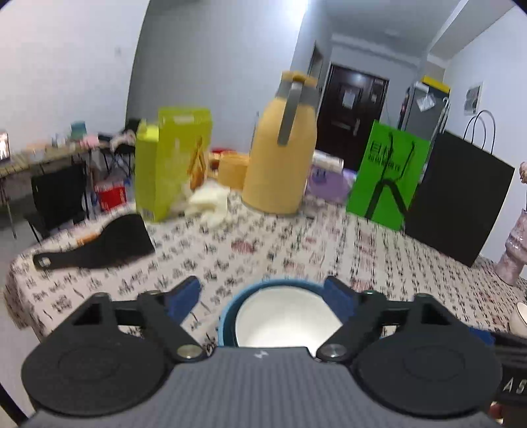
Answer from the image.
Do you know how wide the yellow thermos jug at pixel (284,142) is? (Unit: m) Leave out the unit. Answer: 0.139
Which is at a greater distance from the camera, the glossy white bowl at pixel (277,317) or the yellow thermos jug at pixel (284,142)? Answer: yellow thermos jug
